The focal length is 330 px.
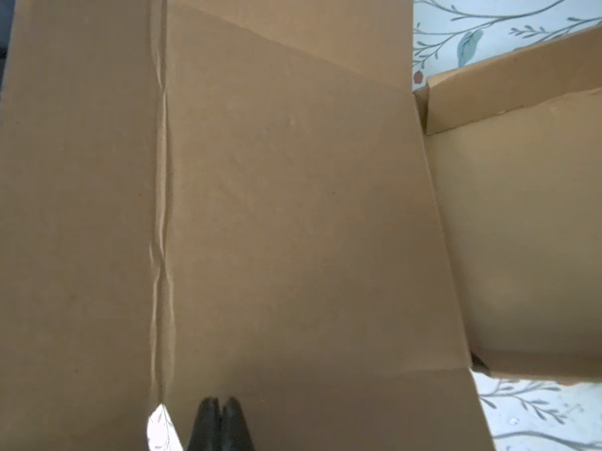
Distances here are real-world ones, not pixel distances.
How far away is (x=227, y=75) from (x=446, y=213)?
17.6cm

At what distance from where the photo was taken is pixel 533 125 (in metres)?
0.250

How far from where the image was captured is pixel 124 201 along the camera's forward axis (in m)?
0.093

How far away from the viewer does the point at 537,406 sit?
0.707 feet

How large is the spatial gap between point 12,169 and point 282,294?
9.3cm

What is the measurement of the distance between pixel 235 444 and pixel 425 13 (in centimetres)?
30.9

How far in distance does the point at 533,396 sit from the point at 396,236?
118mm

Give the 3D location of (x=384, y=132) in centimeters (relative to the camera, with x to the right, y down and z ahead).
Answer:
(4.2, -4.7, 19.8)

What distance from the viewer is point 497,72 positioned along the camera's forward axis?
23.2 cm

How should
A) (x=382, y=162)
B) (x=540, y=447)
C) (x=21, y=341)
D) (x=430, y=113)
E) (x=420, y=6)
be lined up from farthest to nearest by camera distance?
(x=420, y=6), (x=430, y=113), (x=540, y=447), (x=382, y=162), (x=21, y=341)

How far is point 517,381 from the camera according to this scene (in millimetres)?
220

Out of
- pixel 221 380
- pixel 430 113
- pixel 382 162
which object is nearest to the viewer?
pixel 221 380

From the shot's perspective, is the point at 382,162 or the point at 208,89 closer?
the point at 208,89

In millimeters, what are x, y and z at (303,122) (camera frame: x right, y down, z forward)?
(-1, -44, 156)

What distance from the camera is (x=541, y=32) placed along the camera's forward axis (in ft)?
0.861

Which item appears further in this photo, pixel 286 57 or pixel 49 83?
pixel 286 57

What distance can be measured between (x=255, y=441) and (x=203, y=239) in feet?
0.193

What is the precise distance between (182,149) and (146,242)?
35 mm

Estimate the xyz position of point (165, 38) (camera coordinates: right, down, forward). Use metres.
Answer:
(-0.051, -0.066, 0.118)

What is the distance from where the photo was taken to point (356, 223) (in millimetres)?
163

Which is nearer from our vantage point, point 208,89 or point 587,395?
point 208,89

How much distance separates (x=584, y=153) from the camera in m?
0.237

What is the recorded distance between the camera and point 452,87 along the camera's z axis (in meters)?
0.235
